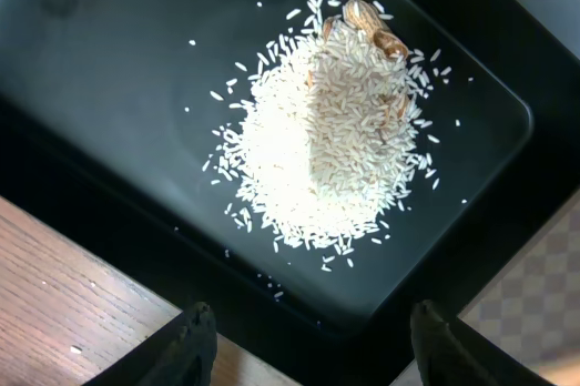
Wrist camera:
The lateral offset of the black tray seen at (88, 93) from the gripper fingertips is 112 millimeters to the left.
